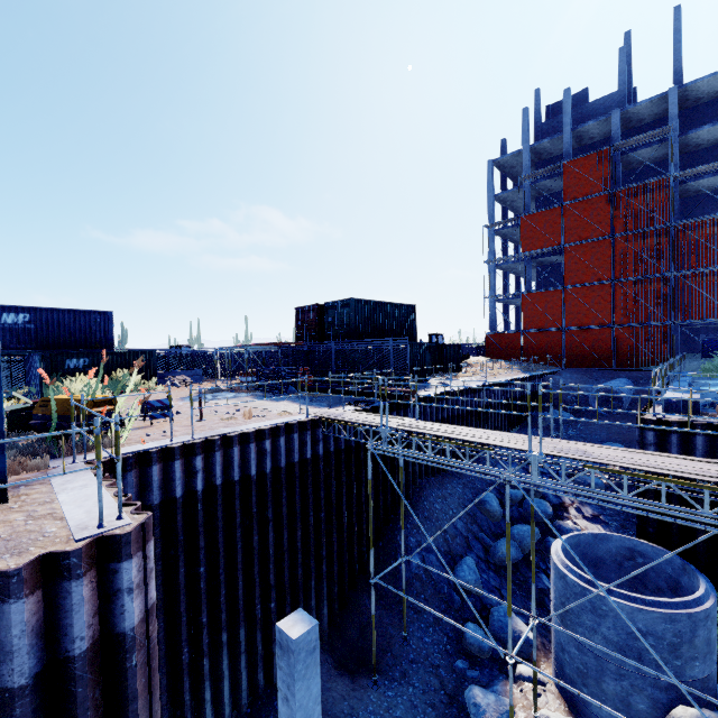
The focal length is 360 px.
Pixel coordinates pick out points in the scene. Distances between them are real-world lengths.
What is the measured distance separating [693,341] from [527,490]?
1105 inches

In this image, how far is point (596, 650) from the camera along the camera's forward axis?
851 centimetres

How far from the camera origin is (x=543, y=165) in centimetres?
4131

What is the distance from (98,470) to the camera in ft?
15.2

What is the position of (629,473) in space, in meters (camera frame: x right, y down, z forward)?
(4.70, 2.00, 6.23)

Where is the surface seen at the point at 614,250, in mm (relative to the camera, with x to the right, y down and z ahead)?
(23883, -10131, 33594)

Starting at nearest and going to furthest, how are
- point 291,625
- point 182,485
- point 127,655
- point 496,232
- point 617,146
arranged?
point 127,655, point 291,625, point 182,485, point 617,146, point 496,232

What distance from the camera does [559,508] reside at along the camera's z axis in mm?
17547

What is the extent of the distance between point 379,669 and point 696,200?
44079 mm

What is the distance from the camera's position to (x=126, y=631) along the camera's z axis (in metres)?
4.50

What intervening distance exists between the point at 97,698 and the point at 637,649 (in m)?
10.3

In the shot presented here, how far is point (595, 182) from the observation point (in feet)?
108

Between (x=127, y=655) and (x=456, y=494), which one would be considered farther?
(x=456, y=494)

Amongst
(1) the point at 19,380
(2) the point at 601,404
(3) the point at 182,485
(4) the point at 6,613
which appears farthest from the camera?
(2) the point at 601,404

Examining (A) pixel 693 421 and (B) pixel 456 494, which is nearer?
(A) pixel 693 421

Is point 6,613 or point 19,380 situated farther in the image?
point 19,380

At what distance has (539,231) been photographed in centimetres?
3625

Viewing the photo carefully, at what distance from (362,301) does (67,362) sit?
17524mm

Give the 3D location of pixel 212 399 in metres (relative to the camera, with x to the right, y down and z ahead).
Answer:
(-7.52, 2.10, 18.44)

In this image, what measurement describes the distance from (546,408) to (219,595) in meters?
24.9

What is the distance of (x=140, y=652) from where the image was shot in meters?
4.67

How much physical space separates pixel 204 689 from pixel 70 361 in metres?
19.3

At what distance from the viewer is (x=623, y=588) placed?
421 inches
